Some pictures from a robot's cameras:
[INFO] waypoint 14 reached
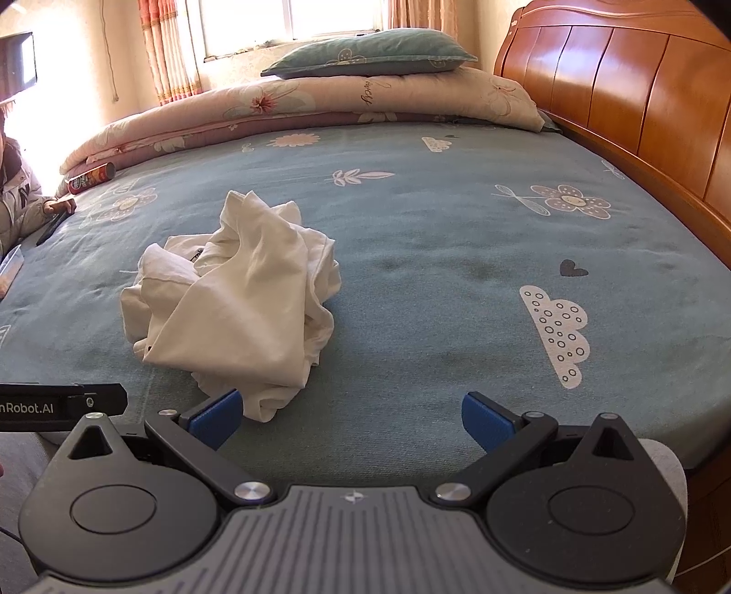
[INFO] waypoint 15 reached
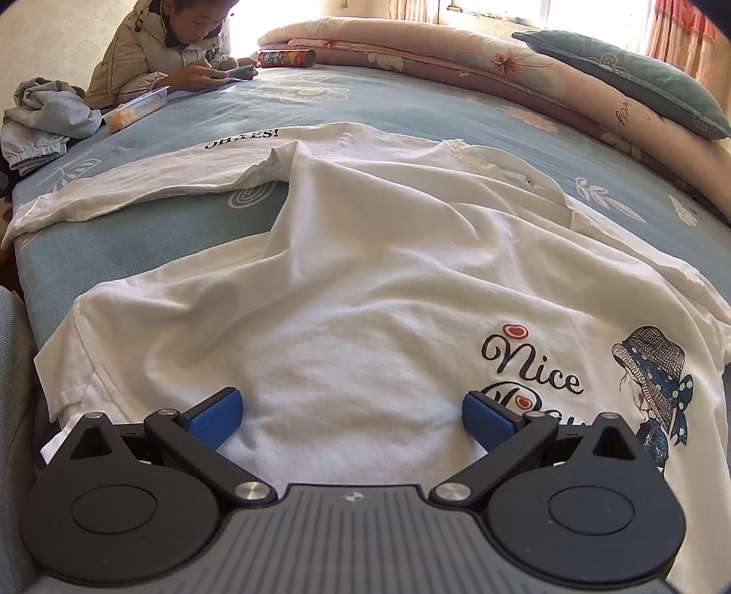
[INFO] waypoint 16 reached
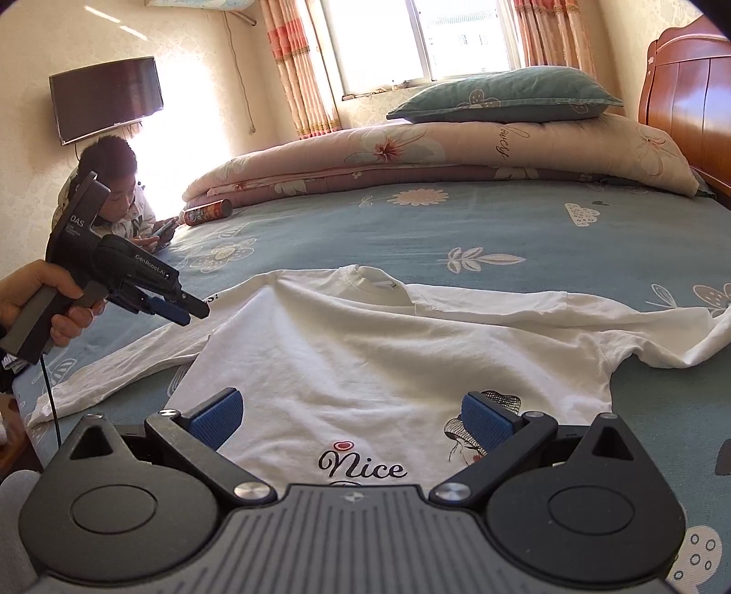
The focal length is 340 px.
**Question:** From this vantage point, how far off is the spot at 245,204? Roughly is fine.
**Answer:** 122 cm

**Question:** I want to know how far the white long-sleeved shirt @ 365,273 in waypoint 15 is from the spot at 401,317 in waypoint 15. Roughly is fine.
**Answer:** 4 cm

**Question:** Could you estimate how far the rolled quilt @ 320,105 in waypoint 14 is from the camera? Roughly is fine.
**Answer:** 92 cm

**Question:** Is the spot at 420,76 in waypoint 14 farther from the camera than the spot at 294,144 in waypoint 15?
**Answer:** yes

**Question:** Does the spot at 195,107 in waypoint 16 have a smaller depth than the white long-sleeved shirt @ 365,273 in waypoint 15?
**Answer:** no

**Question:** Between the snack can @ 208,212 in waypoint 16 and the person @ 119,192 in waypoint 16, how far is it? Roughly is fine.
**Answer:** 41 cm

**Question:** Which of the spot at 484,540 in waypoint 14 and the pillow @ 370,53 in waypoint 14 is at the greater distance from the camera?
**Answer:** the pillow @ 370,53 in waypoint 14

